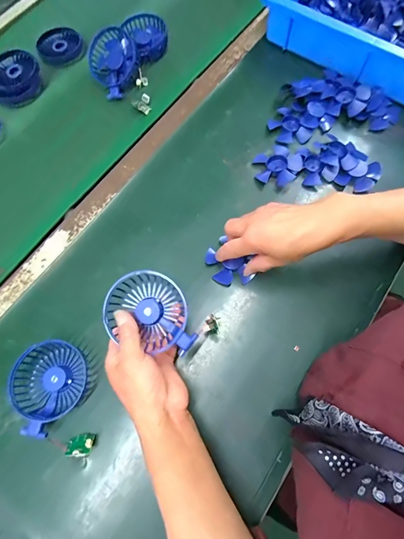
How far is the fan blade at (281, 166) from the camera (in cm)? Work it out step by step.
Edges: (251, 163), (303, 163)
True span ≈ 8.0 cm
Apparent span = 303 - 251 = 52 px
Focal length ≈ 300 px
Distance = focal length · true span / apparent span = 300 · 8.0 / 52 = 46.2 cm
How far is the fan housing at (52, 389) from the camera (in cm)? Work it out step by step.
Edges: (46, 340), (46, 437)
True span ≈ 11.7 cm
Apparent span = 437 - 340 = 97 px
Distance = focal length · true span / apparent span = 300 · 11.7 / 97 = 36.2 cm
